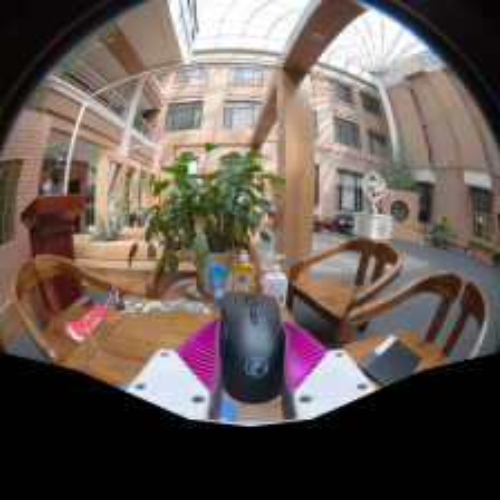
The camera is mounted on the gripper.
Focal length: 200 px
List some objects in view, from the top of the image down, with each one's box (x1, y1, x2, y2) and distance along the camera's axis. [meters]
1. white geometric sculpture: [362, 170, 386, 214]; 4.820 m
2. wooden chair: [288, 239, 404, 326]; 1.092 m
3. orange bottle: [232, 250, 254, 292]; 0.658 m
4. white pump bottle: [263, 254, 288, 308]; 0.679 m
5. blue tube: [208, 266, 228, 310]; 0.671 m
6. black notebook: [359, 335, 422, 386]; 0.507 m

